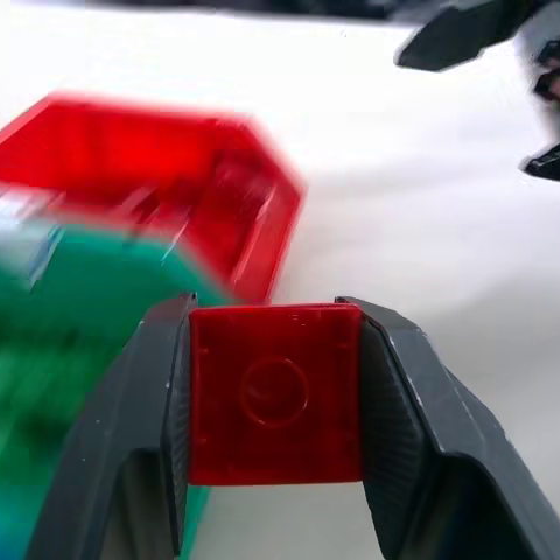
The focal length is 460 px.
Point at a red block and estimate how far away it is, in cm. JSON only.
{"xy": [274, 391], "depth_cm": 8.3}
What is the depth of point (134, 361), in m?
0.070
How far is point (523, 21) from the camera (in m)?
0.208
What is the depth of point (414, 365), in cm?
6.8
